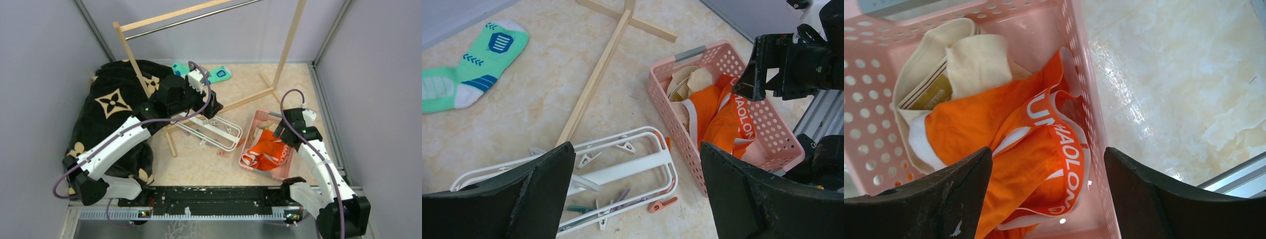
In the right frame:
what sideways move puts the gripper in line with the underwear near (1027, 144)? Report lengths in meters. For the underwear near (1027, 144): 0.021 meters to the left.
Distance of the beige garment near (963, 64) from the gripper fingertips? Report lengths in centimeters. About 11.1 centimeters from the beige garment near (963, 64).
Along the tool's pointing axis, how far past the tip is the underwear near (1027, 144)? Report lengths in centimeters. Roughly 3.1 centimeters.
